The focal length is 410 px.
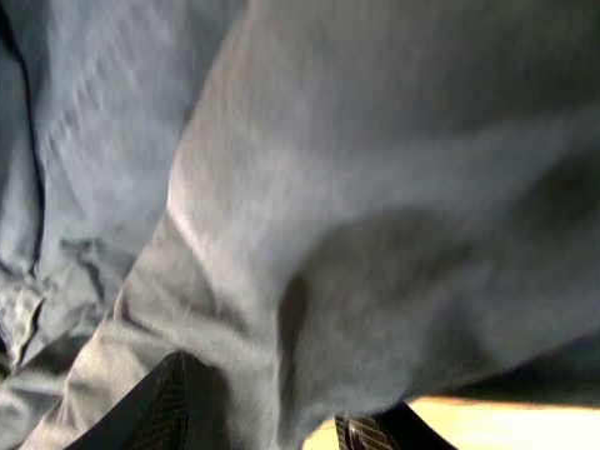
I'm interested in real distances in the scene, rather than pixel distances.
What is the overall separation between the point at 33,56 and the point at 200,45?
5.7 centimetres

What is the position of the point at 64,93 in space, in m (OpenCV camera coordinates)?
(-0.063, -0.035, 0.103)

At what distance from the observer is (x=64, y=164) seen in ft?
0.382

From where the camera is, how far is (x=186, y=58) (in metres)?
0.078

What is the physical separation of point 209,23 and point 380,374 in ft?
0.243

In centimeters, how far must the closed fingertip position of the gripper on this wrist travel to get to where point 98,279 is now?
10.6

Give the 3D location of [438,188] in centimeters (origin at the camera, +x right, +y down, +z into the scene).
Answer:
(2.1, -0.6, 6.5)

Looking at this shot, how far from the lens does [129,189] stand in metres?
0.109

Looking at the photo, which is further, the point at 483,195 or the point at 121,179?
the point at 121,179

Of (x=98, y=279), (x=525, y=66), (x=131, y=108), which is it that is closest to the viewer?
(x=525, y=66)

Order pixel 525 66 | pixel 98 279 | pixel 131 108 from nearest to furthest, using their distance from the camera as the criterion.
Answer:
pixel 525 66 < pixel 131 108 < pixel 98 279

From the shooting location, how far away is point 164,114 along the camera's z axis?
3.53 inches

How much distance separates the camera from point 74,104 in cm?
9.9

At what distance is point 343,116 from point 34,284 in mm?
216

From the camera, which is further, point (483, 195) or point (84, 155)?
point (84, 155)

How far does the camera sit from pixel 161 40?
0.253 ft

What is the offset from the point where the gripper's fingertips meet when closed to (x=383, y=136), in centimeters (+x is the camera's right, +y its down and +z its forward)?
(2.0, -4.8, -3.1)

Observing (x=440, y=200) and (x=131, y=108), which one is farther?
(x=131, y=108)

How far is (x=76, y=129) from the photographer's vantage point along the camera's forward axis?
104 mm

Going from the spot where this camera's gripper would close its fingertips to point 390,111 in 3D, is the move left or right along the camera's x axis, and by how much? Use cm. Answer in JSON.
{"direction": "right", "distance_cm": 2.1}

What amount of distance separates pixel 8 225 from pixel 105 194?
0.247 ft

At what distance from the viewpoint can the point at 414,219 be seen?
70 millimetres

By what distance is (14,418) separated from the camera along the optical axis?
0.207 m

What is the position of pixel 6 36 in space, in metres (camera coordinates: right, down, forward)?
(-0.075, -0.048, 0.098)

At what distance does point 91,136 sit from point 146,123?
0.067ft

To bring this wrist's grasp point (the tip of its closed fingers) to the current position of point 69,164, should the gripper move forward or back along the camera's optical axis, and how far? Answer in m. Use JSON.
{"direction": "forward", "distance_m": 0.020}
